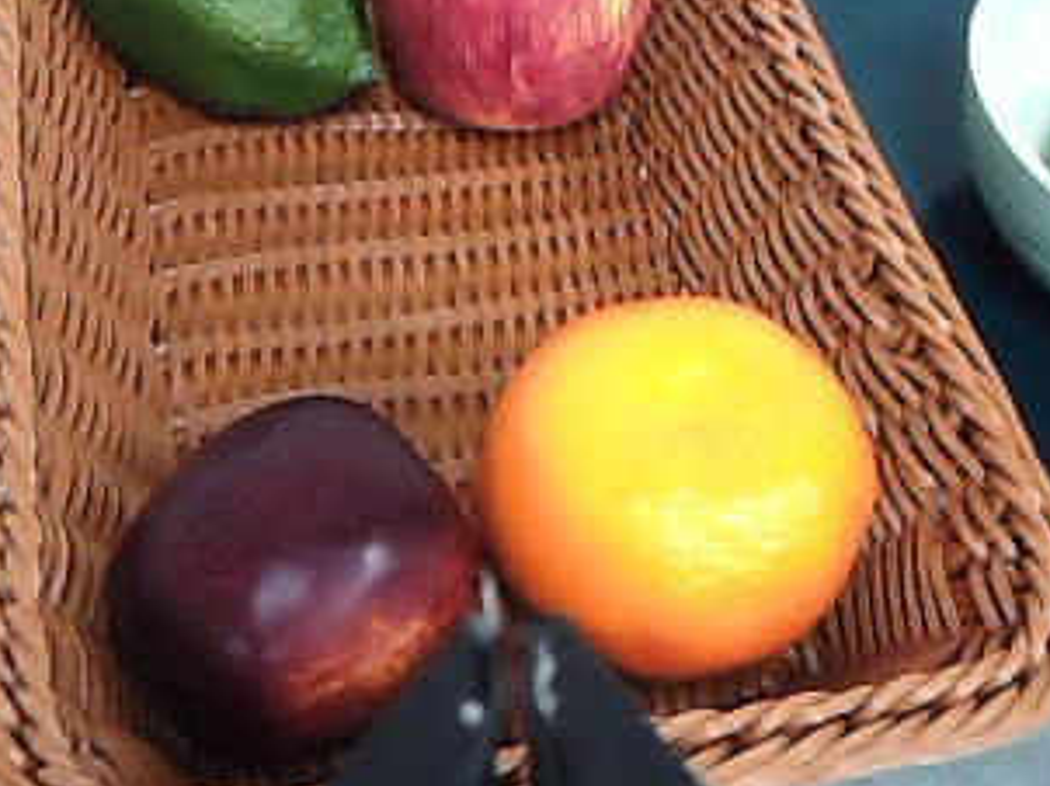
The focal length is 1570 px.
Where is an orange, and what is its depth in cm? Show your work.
Position in the image: (679, 464)
Opposite edges: (518, 373), (839, 588)
Apparent span = sqrt((839 - 518)**2 + (588 - 373)**2) = 386 px
True span ~ 7.3 cm
Depth = focal length * true span / apparent span = 1570 * 7.3 / 386 = 29.7 cm
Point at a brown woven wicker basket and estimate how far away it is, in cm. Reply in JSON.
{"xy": [179, 273], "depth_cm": 38.4}
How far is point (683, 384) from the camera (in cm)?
29.7
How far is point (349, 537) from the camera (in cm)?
27.6
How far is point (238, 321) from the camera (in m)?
0.38
